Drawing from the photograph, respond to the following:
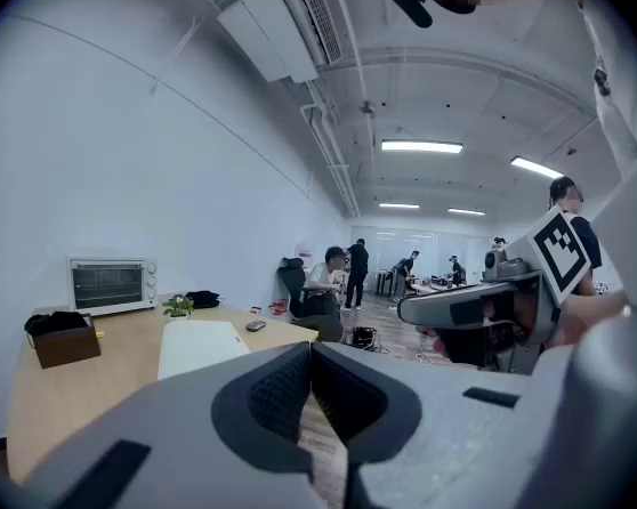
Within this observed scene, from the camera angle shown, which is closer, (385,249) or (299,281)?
(299,281)

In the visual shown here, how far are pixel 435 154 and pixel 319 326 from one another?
13.974 feet

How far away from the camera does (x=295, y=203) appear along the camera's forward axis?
8.204ft

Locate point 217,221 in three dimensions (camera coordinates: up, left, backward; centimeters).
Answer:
(27.6, 83.0, -127.5)

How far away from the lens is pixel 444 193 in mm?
4294

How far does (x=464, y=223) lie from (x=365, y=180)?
3.17 m

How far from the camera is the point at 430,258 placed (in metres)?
4.36

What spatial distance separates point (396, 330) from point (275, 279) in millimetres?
2048

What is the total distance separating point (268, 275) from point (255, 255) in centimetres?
38.1

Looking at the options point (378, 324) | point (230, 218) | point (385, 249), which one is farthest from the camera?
point (385, 249)

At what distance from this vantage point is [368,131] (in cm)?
300.6

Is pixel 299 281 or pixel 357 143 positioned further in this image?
pixel 357 143

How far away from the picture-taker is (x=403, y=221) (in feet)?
15.88

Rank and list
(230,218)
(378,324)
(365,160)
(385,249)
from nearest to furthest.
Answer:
(230,218)
(378,324)
(365,160)
(385,249)

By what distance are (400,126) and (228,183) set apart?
2821 mm

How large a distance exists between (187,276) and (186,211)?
47.1cm

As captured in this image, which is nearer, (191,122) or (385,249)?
(191,122)

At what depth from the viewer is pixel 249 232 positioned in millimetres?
1661

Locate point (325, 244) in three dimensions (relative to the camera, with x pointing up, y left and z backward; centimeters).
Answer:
(23.0, -17.7, -404.7)

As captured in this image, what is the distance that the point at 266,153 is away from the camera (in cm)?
175.2

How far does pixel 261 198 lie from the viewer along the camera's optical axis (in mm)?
1792

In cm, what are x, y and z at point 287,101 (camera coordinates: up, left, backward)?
(217.4, 40.4, -194.1)

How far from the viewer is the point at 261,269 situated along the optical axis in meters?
1.91
